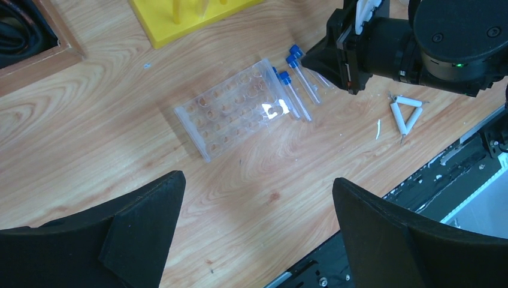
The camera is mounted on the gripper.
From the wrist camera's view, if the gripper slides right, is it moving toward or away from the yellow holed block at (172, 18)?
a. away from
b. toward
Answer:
a.
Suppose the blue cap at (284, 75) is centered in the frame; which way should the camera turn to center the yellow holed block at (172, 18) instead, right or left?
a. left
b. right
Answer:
a.
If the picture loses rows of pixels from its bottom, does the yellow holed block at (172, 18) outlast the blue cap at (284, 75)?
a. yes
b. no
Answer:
a.
